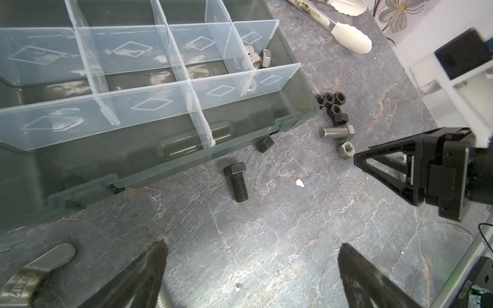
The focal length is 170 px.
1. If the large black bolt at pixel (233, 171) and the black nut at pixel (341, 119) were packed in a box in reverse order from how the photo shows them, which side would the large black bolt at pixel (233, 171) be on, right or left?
right
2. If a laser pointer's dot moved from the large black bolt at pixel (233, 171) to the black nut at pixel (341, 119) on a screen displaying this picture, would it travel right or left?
right
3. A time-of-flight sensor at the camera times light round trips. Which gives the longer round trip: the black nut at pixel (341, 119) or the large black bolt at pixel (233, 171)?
the black nut
